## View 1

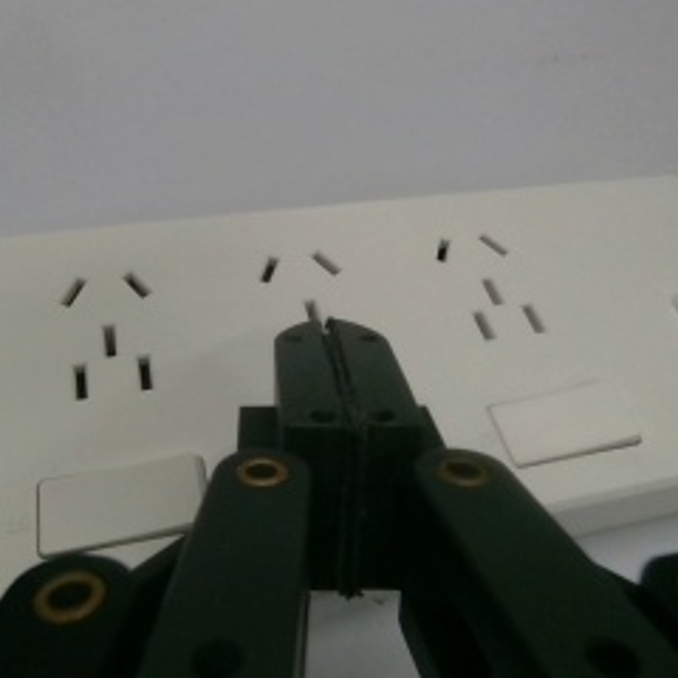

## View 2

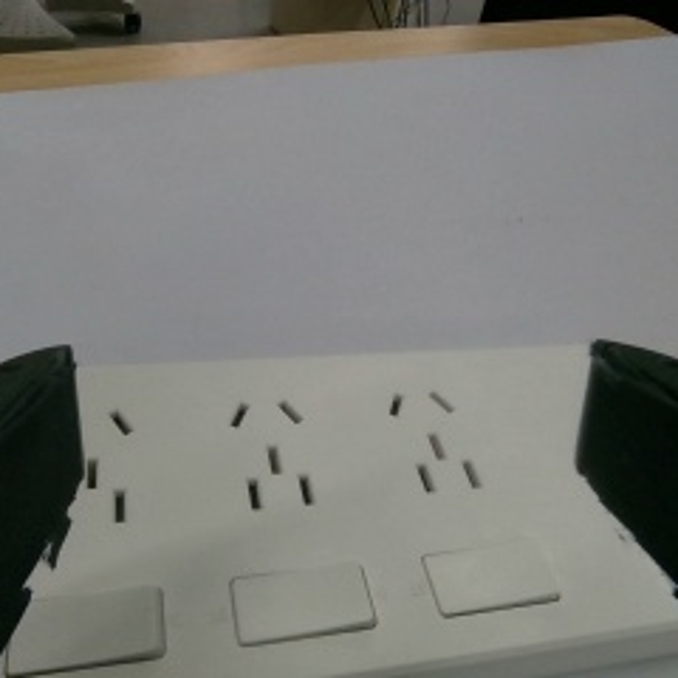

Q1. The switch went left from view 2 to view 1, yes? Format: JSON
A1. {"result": "no"}

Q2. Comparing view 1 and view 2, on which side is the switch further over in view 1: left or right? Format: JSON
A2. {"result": "right"}

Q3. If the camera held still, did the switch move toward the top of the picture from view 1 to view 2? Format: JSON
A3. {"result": "no"}

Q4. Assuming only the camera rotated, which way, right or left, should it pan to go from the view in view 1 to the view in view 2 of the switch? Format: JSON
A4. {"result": "right"}

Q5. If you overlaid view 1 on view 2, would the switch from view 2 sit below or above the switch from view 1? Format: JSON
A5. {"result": "below"}

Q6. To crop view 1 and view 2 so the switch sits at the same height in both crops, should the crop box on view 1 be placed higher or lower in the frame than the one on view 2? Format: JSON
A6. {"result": "higher"}

